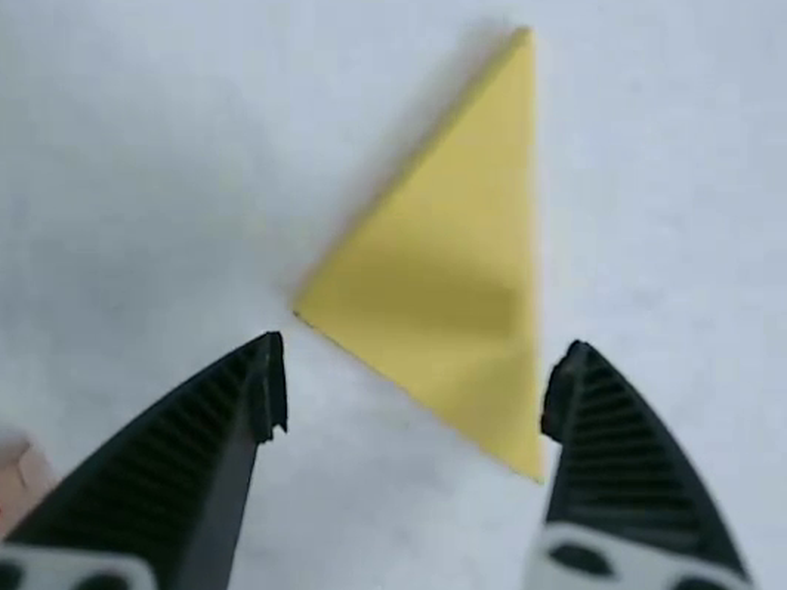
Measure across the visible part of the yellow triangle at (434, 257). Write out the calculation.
Real size ≈ 4.5 cm
Edges: (322, 260), (538, 255)
Size in the image = √((538 − 322)² + (260 − 255)²) = 216 px
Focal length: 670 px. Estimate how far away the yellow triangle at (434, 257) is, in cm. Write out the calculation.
Distance from the camera = focal length × real size / size in the image = 670 × 4.5 / 216 = 14.0 cm
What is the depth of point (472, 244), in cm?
13.9
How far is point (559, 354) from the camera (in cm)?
14.8
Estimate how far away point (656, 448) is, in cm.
9.6
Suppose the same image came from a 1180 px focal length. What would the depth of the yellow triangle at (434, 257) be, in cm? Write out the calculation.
Distance from the camera = focal length × real size / size in the image = 1180 × 4.5 / 216 = 24.6 cm
